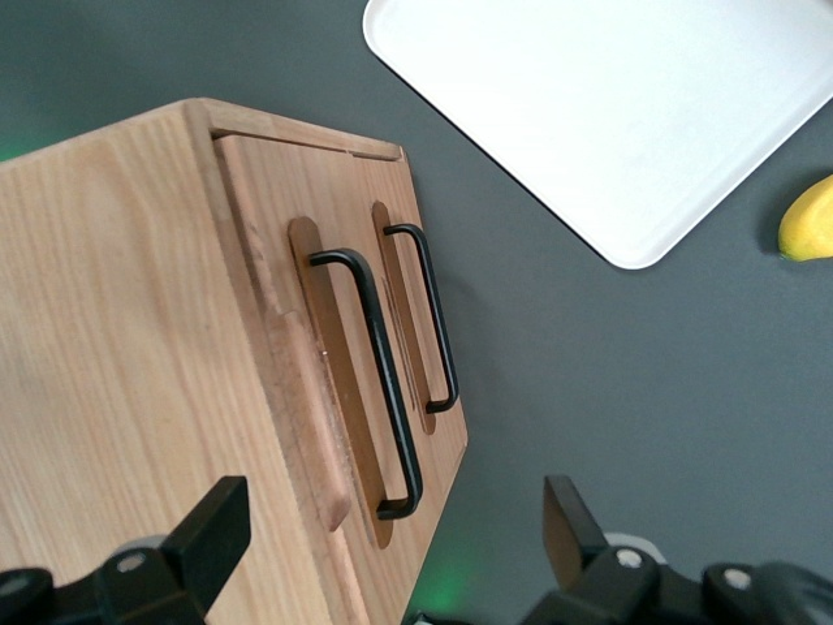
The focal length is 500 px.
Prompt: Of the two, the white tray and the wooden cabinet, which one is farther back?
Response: The white tray is more distant.

